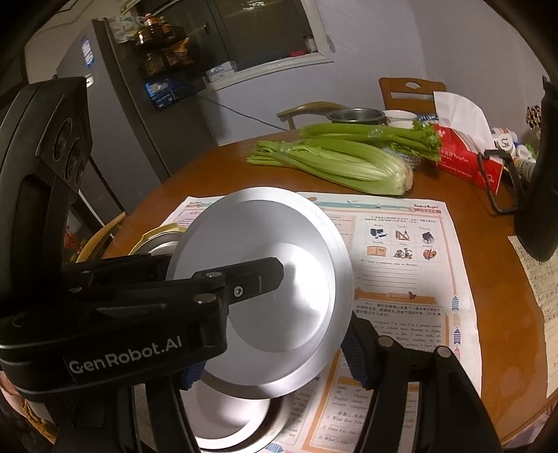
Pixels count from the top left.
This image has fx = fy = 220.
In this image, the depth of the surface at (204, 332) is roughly 51 mm.
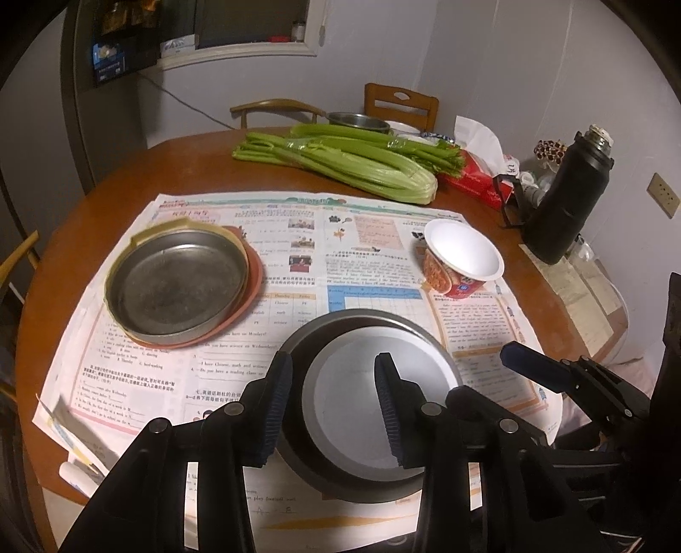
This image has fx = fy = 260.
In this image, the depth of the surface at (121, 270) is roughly 198 mm.
